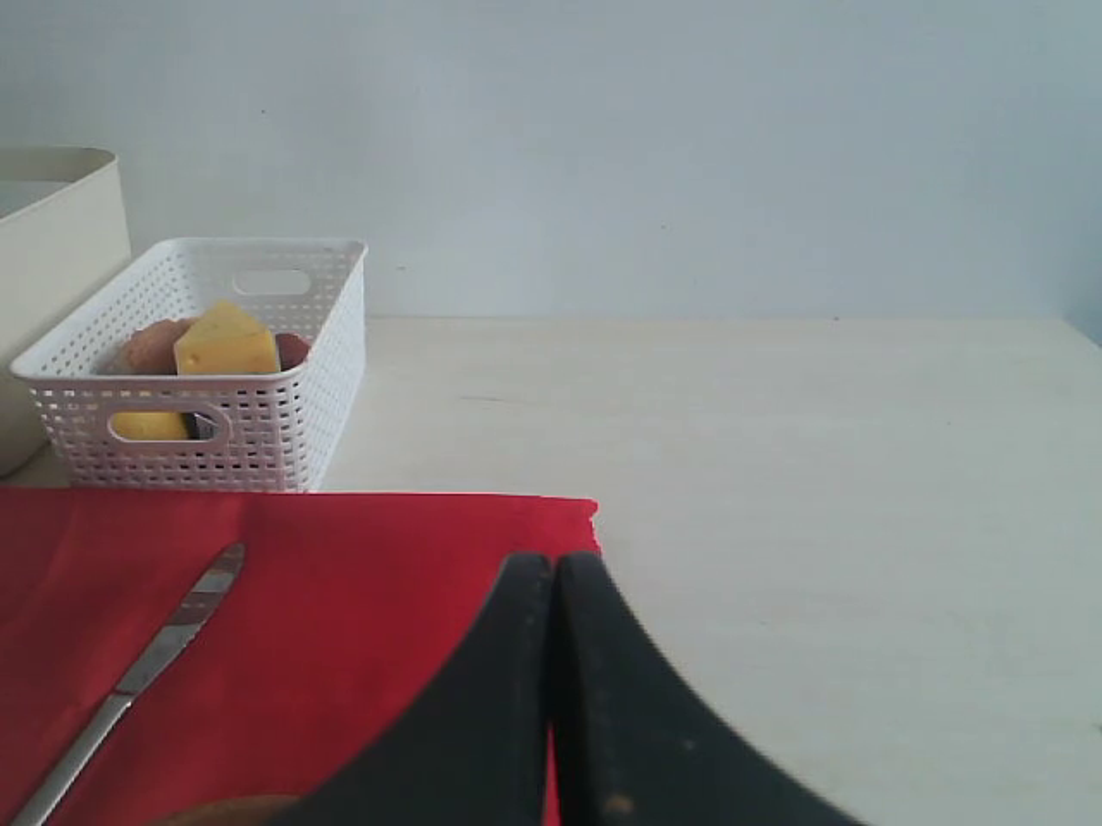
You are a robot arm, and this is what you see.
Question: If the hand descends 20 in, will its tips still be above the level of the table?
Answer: no

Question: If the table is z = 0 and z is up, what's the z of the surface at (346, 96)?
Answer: 6.9 in

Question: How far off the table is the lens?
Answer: 11.5 in

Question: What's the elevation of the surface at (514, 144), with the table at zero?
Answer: 5.7 in

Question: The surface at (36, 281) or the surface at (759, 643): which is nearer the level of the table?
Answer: the surface at (759, 643)

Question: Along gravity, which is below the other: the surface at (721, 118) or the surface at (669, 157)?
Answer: the surface at (669, 157)

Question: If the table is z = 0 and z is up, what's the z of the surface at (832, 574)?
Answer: 0.0 in

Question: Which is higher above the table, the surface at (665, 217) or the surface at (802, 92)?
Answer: the surface at (802, 92)

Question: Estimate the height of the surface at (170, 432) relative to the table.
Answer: 2.1 in

